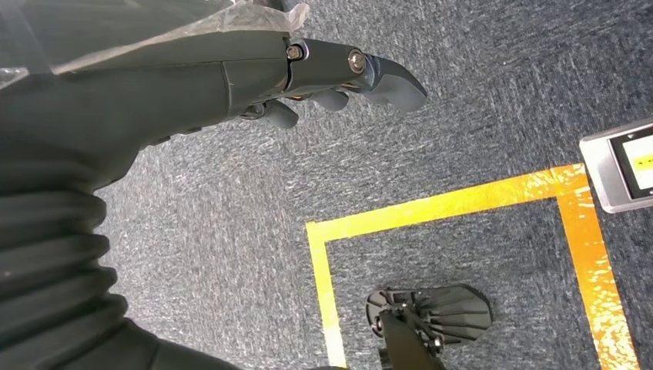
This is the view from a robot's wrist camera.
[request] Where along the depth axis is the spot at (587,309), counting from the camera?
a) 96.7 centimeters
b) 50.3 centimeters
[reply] b)
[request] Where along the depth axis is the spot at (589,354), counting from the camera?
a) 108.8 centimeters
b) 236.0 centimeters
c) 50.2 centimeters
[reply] c)
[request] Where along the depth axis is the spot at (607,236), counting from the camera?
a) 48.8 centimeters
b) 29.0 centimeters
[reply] a)
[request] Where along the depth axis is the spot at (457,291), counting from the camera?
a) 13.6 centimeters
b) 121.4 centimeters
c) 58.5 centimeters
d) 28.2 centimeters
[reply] c)
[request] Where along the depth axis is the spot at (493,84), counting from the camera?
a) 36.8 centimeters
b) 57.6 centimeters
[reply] b)
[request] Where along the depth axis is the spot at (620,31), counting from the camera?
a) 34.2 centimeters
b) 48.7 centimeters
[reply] b)
